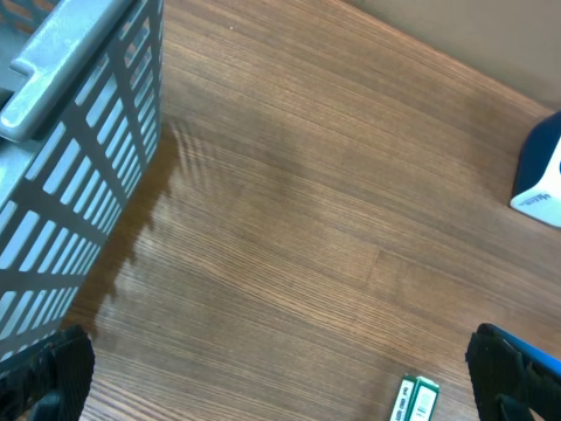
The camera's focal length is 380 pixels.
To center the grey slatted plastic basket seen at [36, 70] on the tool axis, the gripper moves 7.0 centimetres to the left and 6.1 centimetres up.
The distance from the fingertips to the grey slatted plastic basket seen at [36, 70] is 10.3 centimetres.
